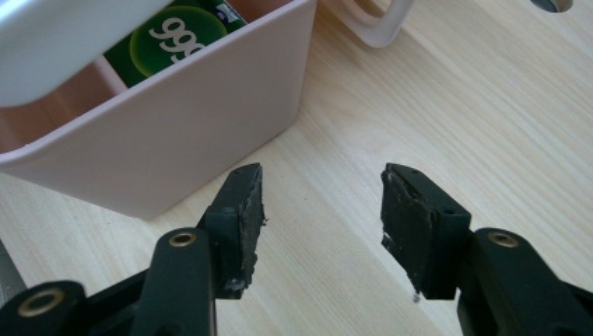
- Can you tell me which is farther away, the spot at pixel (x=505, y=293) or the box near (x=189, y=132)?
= box near (x=189, y=132)
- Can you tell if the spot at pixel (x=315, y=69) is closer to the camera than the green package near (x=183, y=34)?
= no
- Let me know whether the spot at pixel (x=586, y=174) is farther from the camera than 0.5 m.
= no
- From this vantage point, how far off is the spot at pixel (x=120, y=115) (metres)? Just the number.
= 0.106
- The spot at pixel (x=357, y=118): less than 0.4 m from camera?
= yes
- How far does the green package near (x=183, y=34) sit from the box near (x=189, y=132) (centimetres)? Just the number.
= 6.5
